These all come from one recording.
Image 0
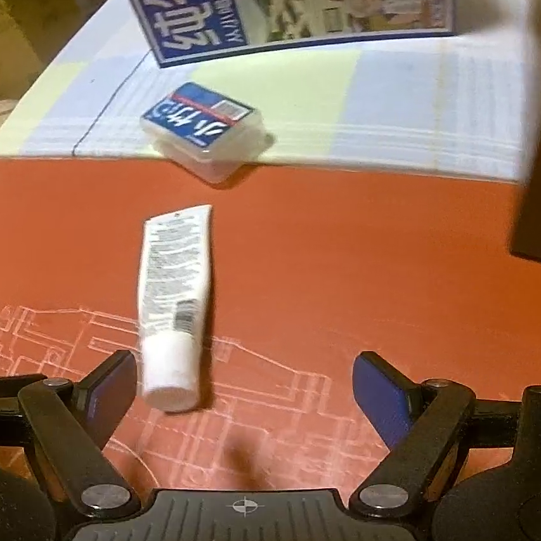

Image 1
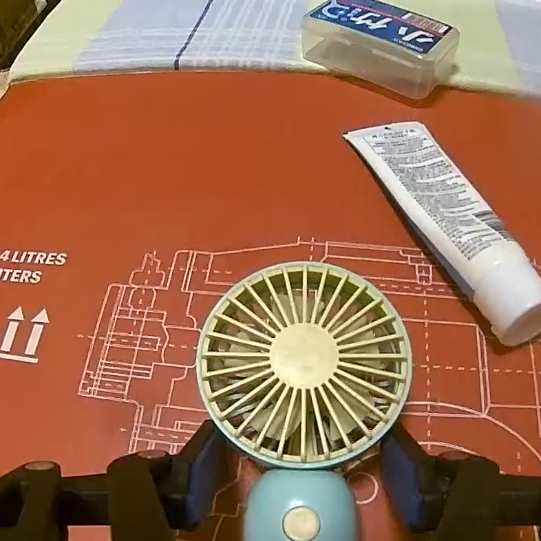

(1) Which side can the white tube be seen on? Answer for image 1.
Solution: right
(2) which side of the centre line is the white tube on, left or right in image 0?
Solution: left
